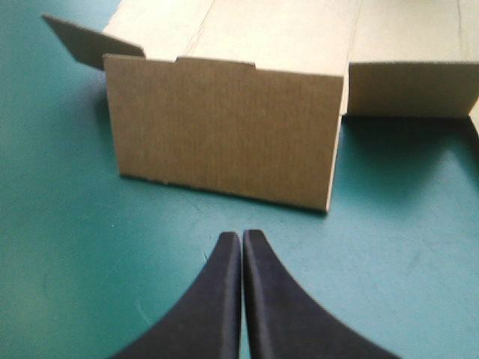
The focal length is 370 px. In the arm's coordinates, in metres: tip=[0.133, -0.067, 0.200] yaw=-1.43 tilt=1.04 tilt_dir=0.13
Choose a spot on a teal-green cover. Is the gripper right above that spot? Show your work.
Teal-green cover: pixel (68, 270)
Going straight down, the gripper lands at: (237, 344)
Offset right in the picture: about -0.107 m
Offset up in the picture: about 0.048 m
Picture right, in the arm's axes = (cos(yaw), sin(yaw)) = (cos(-1.43), sin(-1.43)) = (0.140, -0.990)
Picture up, in the arm's axes = (-sin(yaw), cos(yaw)) = (0.990, 0.140)
Move = offset right * picture right + offset up * picture up = -0.107 * (0.140, -0.990) + 0.048 * (0.990, 0.140) = (0.033, 0.113) m
Goal = tip + move = (0.133, -0.067) + (0.033, 0.113) = (0.166, 0.046) m
Distance to move = sqrt(0.033^2 + 0.113^2) = 0.118 m
Lined up (within 0.02 m)? 0.118 >= 0.02, so no
